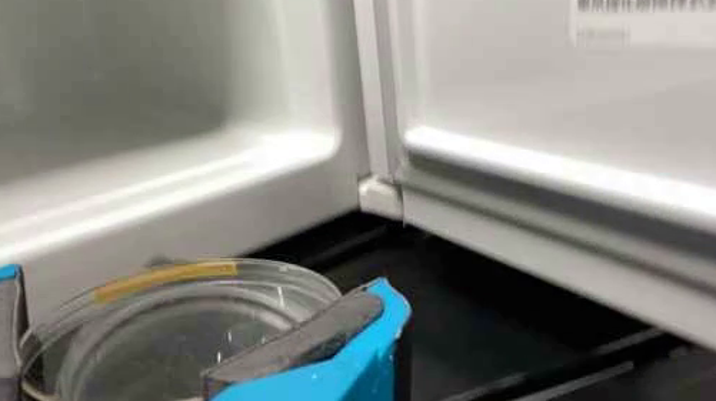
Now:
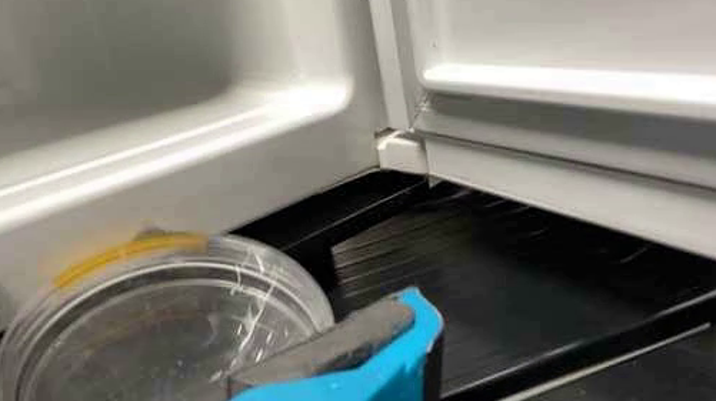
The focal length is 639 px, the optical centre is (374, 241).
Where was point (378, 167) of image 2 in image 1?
[359, 209]
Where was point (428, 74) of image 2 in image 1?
[408, 136]
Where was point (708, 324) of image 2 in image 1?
[631, 364]
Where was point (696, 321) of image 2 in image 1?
[622, 359]
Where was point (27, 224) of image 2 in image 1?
[54, 252]
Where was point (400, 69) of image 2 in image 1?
[384, 124]
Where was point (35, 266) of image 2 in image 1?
[57, 288]
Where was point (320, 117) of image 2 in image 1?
[311, 162]
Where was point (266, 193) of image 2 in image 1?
[260, 228]
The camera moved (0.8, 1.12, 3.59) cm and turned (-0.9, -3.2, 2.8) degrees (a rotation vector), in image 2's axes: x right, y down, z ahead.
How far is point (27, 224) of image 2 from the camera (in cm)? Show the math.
In image 1: (54, 252)
Lens distortion: small
Corrected for the turn = (54, 252) rotated by (0.9, 3.2, -2.8) degrees = (98, 256)
Parallax in x = 98 - 27 = 71 px
Pixels from centre = 98 - 374 = -276 px
Depth = (focal length · move right - pixels from centre · move ahead) / parallax = (639 · 0.8 - (-276) · 3.59) / 71 = (511.2 - (-990.84)) / 71 = 1502.04 / 71 = 21.2 cm
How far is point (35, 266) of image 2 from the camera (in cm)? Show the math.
In image 1: (57, 288)
Lens distortion: small
Corrected for the turn = (57, 288) rotated by (0.9, 3.2, -2.8) degrees = (103, 291)
Parallax in x = 103 - 35 = 68 px
Pixels from centre = 103 - 374 = -271 px
Depth = (focal length · move right - pixels from centre · move ahead) / parallax = (639 · 0.8 - (-271) · 3.59) / 68 = (511.2 - (-972.89)) / 68 = 1484.09 / 68 = 21.8 cm
